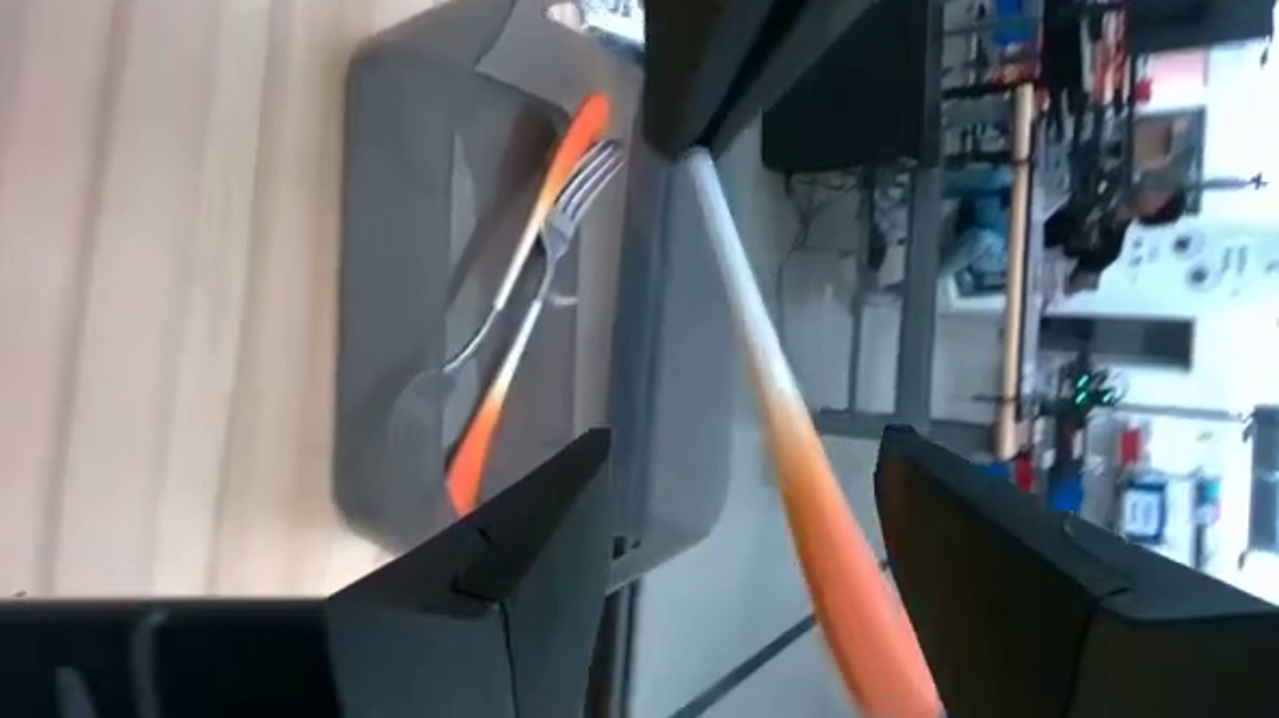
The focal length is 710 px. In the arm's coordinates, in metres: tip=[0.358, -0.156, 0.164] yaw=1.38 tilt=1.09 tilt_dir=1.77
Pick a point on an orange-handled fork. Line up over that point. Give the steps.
Orange-handled fork: pixel (513, 360)
Going straight down, the gripper lands at: (183, 393)
Gap right in the image: about 0.122 m
Gap up in the image: about 0.004 m
Image right, in the arm's axes = (cos(yaw), sin(yaw)) = (cos(1.38), sin(1.38)) = (0.190, 0.982)
Image up, in the arm's axes = (-sin(yaw), cos(yaw)) = (-0.982, 0.190)
Move = gap right * image right + gap up * image up = 0.122 * (0.190, 0.982) + 0.004 * (-0.982, 0.190) = (0.019, 0.121) m
Target = tip + move = (0.358, -0.156) + (0.019, 0.121) = (0.377, -0.035) m
Distance to move = sqrt(0.019^2 + 0.121^2) = 0.122 m
Lined up before moving (within 0.02 m)? 0.122 >= 0.02, so no
